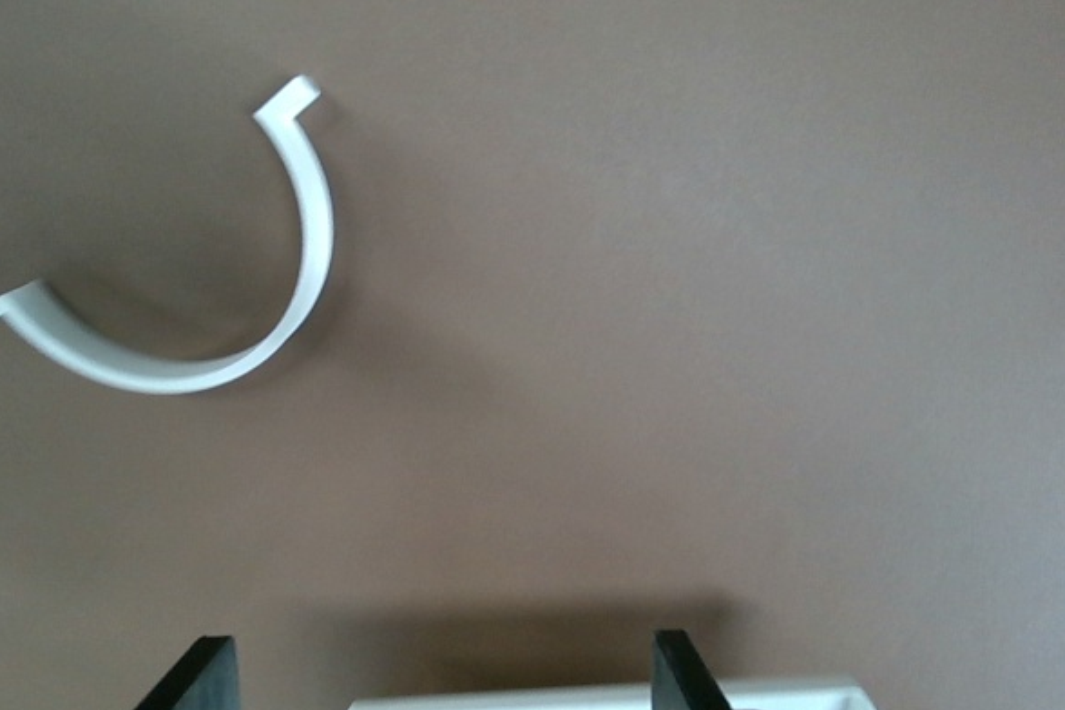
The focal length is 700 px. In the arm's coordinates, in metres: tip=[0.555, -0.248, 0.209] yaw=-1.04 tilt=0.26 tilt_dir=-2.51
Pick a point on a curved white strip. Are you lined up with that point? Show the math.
Curved white strip: pixel (292, 310)
Spot straight below the gripper: (460, 365)
Gap right in the image ≈ -0.078 m
Gap up in the image ≈ 0.034 m
Image right, in the arm's axes = (cos(yaw), sin(yaw)) = (cos(-1.04), sin(-1.04)) = (0.506, -0.862)
Image up, in the arm's axes = (-sin(yaw), cos(yaw)) = (0.862, 0.506)
Move = gap right × image right + gap up × image up = -0.078 × (0.506, -0.862) + 0.034 × (0.862, 0.506) = (-0.010, 0.084) m
Goal = tip + move = (0.555, -0.248) + (-0.010, 0.084) = (0.545, -0.164) m
Distance to move = √((-0.010)² + 0.084²) = 0.085 m
Lined up (within 0.02 m)? 0.085 ≥ 0.02, so no
